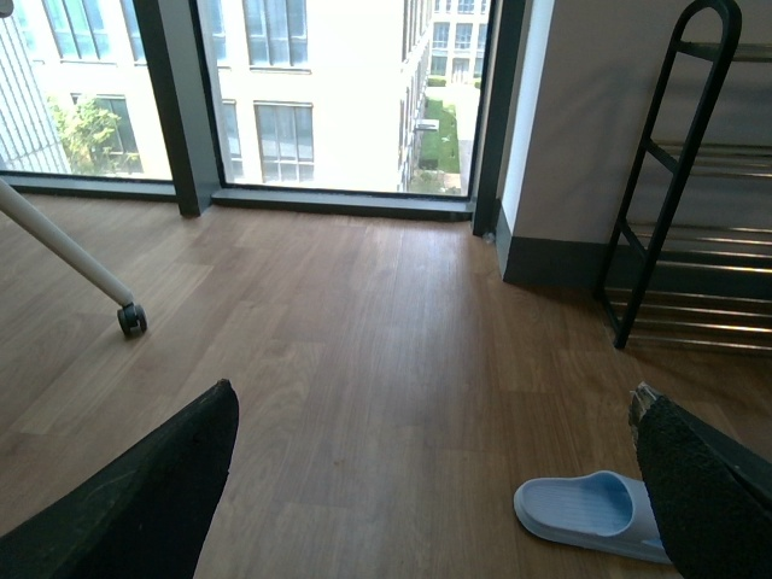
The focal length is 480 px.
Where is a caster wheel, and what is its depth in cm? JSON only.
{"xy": [129, 319], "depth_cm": 90.0}
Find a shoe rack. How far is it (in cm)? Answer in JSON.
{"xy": [674, 180], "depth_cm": 69.7}
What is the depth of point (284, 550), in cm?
56.3
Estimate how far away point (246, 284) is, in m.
1.078
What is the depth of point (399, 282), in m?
1.090
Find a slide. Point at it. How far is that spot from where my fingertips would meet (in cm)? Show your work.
Where the fingertips would meet: at (428, 397), depth ≈ 10.2 cm
Slide: at (586, 506), depth ≈ 58.1 cm
Forward = object depth - fingertip depth = 58.1 - 10.2 = 47.9 cm
Right of the fingertips ≈ 23.6 cm
Down from the fingertips ≈ 23.4 cm
Distance = √(forward² + right² + down²) = √(47.9² + 23.6² + 23.4²) = 58.3 cm
